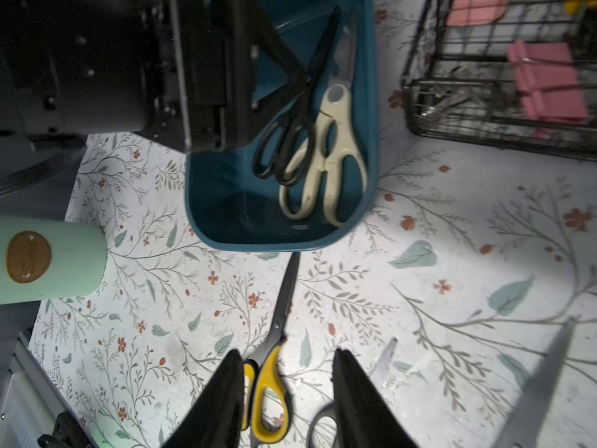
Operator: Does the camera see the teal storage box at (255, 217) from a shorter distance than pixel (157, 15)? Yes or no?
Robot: No
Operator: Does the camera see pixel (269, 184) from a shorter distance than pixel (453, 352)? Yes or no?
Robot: No
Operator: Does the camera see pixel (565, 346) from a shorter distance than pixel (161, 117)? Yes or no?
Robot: No
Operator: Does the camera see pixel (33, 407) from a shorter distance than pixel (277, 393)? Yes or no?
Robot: No
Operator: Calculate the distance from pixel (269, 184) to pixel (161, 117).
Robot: Around 15.4 centimeters
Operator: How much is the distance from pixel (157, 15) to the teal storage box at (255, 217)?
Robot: Around 18.3 centimeters
